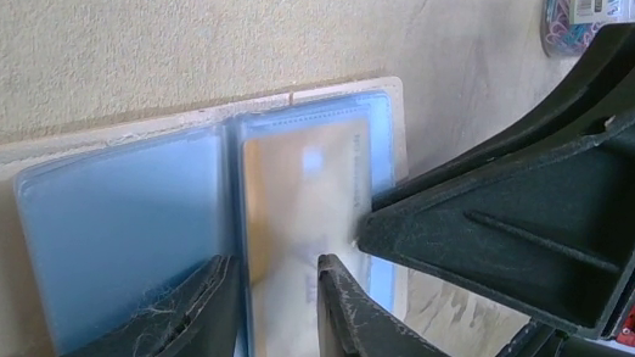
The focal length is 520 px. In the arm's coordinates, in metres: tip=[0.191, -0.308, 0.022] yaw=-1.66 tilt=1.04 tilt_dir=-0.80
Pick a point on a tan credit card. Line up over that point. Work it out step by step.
Tan credit card: pixel (307, 165)
Spot straight below the gripper: (257, 263)
Gap right in the image ≈ 0.021 m
Gap up in the image ≈ 0.028 m
Image right, in the arm's axes = (cos(yaw), sin(yaw)) = (cos(-1.66), sin(-1.66)) = (-0.089, -0.996)
Image up, in the arm's axes = (-sin(yaw), cos(yaw)) = (0.996, -0.089)
Move = gap right · image right + gap up · image up = 0.021 · (-0.089, -0.996) + 0.028 · (0.996, -0.089) = (0.026, -0.023) m
New position = tip + move = (0.191, -0.308) + (0.026, -0.023) = (0.217, -0.331) m
Distance to move = √(0.026² + (-0.023)²) = 0.035 m
Lined up already (within 0.02 m)? 0.035 ≥ 0.02, so no
